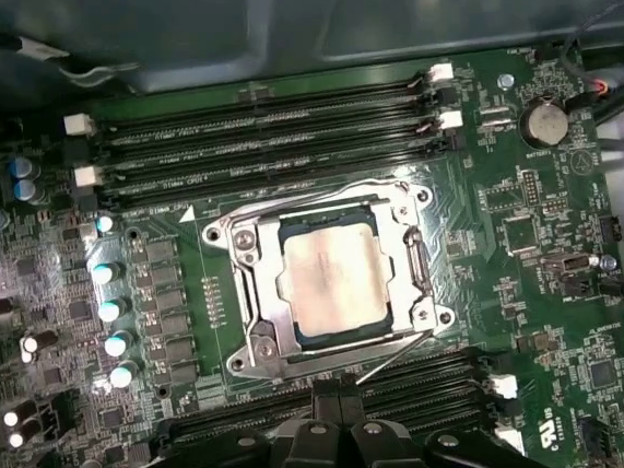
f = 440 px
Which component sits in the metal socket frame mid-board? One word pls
CPU

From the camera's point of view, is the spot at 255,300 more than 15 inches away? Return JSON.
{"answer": false}

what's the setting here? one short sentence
It's a close-up view of computer hardware electronics.

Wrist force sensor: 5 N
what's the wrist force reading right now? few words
5 N

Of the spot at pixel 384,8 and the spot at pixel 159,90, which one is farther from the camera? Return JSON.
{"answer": "spot at pixel 159,90"}

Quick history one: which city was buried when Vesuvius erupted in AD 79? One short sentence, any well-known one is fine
Pompeii was buried by the eruption of Vesuvius in AD 79.

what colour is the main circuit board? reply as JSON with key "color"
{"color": "green"}

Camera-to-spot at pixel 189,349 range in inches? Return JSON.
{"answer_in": 6.8}

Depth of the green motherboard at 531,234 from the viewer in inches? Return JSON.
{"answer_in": 8.1}

